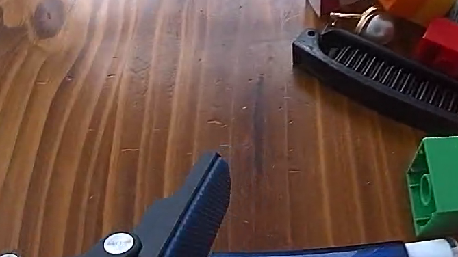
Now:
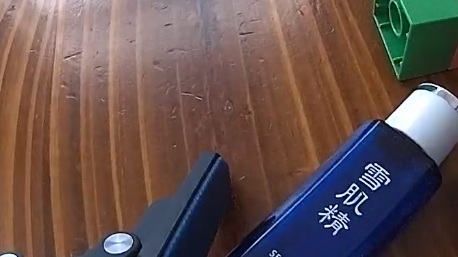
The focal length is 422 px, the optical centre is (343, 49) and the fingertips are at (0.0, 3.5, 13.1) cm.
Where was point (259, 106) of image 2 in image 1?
[297, 239]
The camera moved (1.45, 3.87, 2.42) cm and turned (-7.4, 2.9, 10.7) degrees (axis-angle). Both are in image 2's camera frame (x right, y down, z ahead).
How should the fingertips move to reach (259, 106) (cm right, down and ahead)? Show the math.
In image 1: (297, 239)
Lens distortion: too large to triangulate
Depth ≈ 14.0 cm
Right of the camera = (x - centre x) * depth / focal length = (259 - 343) * 14.0 / 422 = -2.8 cm
Down from the camera = (y - centre y) * depth / focal length = (106 - 49) * 14.0 / 422 = 1.9 cm
From the fingertips = (right, down, depth) - fingertips = (-2.8, 1.9, 14.0) - (0.0, 3.5, 13.1) = (-2.8, -1.6, 0.9) cm
Between the fingers? maybe
